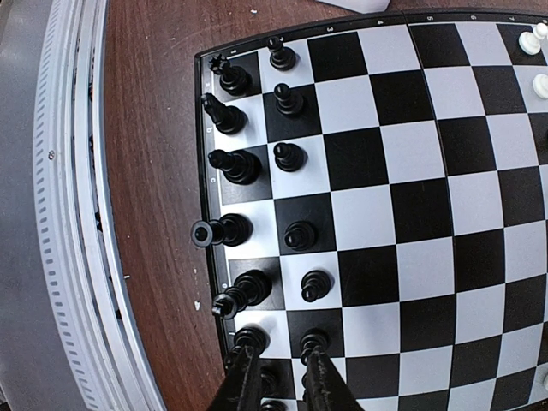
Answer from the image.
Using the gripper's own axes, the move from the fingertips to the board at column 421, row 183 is 7.3 cm right, 4.1 cm up and 7.0 cm forward.
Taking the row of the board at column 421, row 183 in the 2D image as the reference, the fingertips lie below it.
